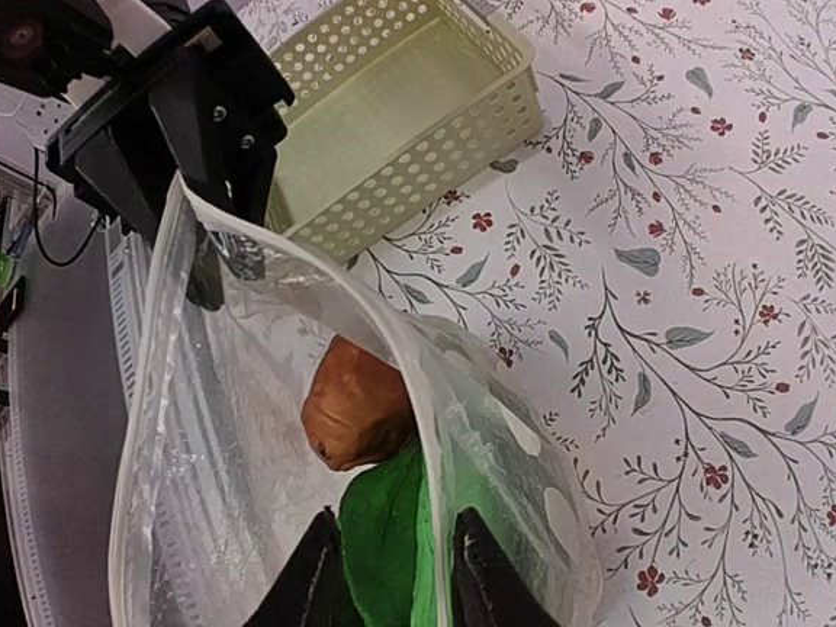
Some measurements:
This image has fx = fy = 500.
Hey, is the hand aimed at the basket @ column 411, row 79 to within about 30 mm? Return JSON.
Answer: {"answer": false}
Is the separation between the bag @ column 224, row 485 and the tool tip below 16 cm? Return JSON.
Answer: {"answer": false}
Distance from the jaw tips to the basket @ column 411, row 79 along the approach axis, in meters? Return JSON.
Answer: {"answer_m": 0.423}
